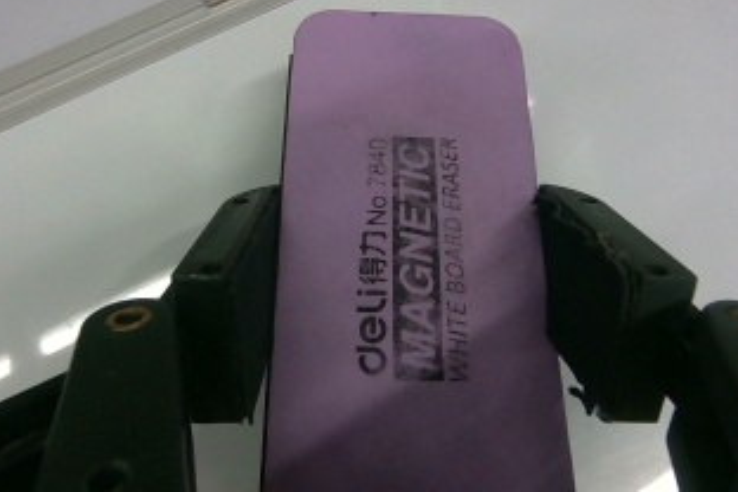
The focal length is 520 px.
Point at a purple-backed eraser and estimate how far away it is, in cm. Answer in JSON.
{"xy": [417, 408], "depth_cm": 7.7}
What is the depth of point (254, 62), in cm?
14.5
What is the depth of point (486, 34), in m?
0.103
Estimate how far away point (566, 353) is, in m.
0.079
